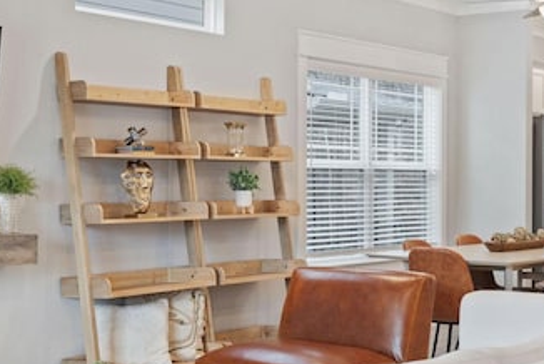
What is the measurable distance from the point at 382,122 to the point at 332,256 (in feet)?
3.89

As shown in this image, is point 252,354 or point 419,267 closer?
point 252,354

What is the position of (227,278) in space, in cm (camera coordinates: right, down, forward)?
(-26, 57, 602)

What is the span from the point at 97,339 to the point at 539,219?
15.4 ft

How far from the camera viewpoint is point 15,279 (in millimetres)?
5309

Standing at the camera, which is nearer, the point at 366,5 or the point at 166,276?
the point at 166,276

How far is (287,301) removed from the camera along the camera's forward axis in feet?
15.2

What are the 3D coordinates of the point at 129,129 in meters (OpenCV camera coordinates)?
(-0.80, -0.30, 5.69)

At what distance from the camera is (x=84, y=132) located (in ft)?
18.5

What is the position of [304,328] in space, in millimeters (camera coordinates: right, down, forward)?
(148, 661, 4519)

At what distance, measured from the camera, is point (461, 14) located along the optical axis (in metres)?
8.45

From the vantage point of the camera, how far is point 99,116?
18.7 feet

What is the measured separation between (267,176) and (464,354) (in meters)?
4.33

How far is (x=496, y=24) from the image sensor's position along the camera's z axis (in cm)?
830

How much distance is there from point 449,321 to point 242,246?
158cm

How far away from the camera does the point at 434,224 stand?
8359 millimetres

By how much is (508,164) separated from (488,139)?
0.93 ft

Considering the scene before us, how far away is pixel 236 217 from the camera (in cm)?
610

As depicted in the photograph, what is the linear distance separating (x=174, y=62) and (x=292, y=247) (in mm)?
1444

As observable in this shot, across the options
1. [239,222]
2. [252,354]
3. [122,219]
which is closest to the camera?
[252,354]

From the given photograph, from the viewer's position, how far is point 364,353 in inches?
163

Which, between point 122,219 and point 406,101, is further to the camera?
point 406,101

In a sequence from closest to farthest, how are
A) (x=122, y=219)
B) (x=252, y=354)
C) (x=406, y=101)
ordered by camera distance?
(x=252, y=354) < (x=122, y=219) < (x=406, y=101)
